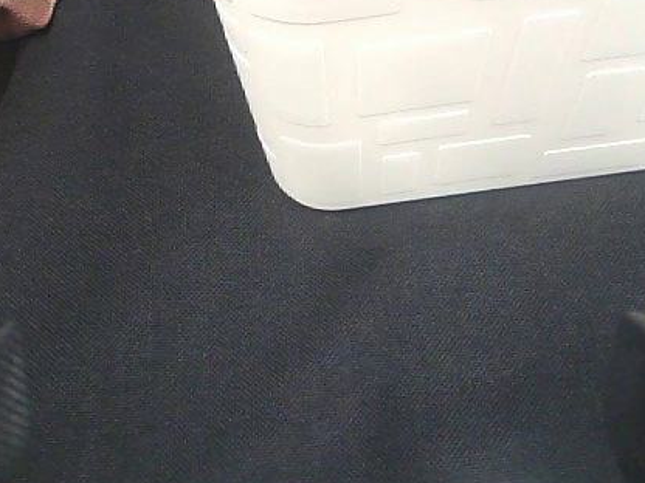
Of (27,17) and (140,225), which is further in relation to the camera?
(27,17)

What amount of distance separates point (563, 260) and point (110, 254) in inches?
8.41

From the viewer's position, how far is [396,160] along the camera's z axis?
0.337 m

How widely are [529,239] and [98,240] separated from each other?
207 millimetres

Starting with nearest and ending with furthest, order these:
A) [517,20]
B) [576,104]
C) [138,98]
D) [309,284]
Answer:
[517,20], [576,104], [309,284], [138,98]

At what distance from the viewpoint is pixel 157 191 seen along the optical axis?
391 mm

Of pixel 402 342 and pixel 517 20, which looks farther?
pixel 402 342

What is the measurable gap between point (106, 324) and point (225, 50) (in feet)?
0.565

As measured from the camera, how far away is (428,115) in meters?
0.305

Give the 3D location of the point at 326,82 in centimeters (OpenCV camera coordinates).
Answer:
(0.1, -5.8, 27.7)

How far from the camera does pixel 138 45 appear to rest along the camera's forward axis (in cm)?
44.0

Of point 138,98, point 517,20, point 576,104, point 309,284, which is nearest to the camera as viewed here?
point 517,20

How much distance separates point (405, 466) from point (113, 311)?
0.146 m

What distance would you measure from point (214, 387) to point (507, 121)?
6.62 inches

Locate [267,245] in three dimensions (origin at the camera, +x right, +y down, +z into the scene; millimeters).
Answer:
(-26, 2, 374)

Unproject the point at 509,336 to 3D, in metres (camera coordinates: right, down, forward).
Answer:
(0.082, 0.041, 0.347)

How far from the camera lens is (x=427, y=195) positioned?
1.232ft

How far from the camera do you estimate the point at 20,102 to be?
0.422 meters

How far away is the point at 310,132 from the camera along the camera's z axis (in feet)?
1.014

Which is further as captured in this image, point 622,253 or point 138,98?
point 138,98

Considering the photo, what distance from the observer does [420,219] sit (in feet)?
1.237

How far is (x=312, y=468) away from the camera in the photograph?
324 millimetres

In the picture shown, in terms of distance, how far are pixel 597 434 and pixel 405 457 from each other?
78 mm
